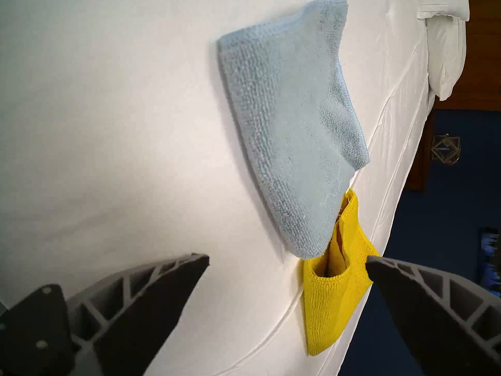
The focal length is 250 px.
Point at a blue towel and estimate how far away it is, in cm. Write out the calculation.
Position in the image: (300, 130)
Endpoints: (280, 19), (332, 232)
Size in pixels = sqrt((332 - 280)**2 + (232 - 19)**2) = 219 px
True size ~ 14.7 cm
Distance = focal length * true size / size in pixels = 250 * 14.7 / 219 = 16.8 cm
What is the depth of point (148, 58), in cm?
8.6
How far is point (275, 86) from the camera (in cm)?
13.2
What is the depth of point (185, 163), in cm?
10.9
